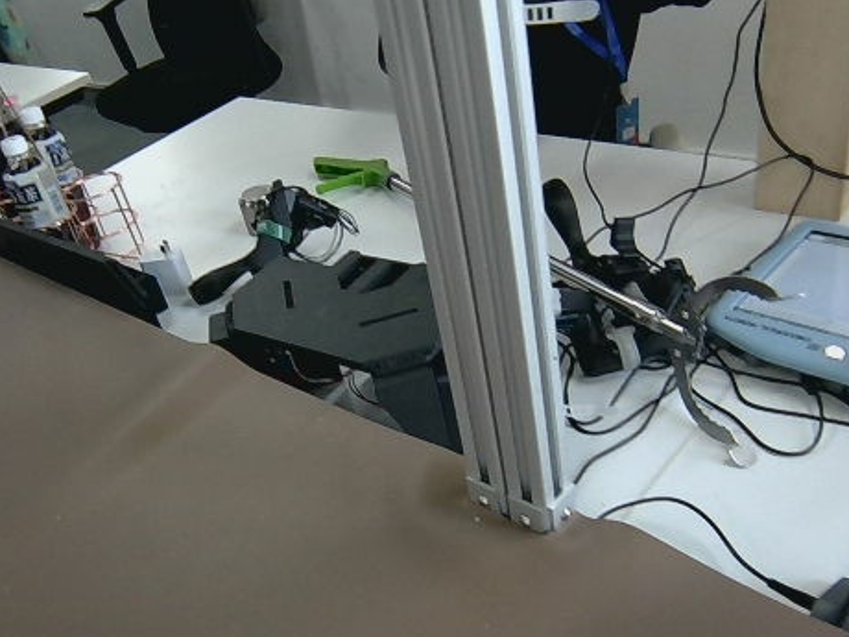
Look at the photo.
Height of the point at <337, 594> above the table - 0 millimeters
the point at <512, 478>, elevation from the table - 41 millimeters
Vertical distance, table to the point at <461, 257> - 197 millimeters
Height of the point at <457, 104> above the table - 281 millimeters
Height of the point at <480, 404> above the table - 94 millimeters
